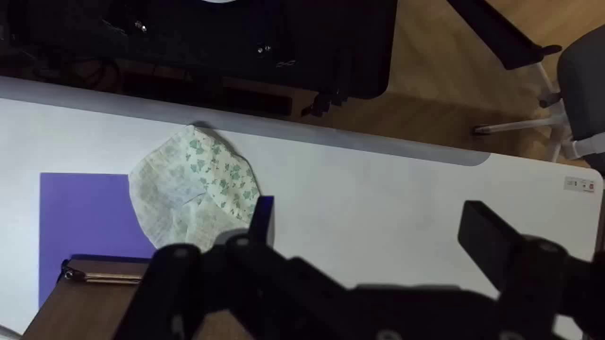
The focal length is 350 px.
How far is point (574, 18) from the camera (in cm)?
150.8
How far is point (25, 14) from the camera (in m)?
0.508
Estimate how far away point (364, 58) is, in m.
0.617
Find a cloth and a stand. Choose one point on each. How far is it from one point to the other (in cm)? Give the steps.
Cloth: pixel (189, 189), depth ≈ 58.4 cm
Stand: pixel (90, 302), depth ≈ 49.3 cm
Gap across the image ≈ 19.2 cm
Depth gap = 58.4 - 49.3 = 9.1 cm
Distance = √(gap across the image² + depth gap²) = √(19.2² + 9.1²) = 21.2 cm
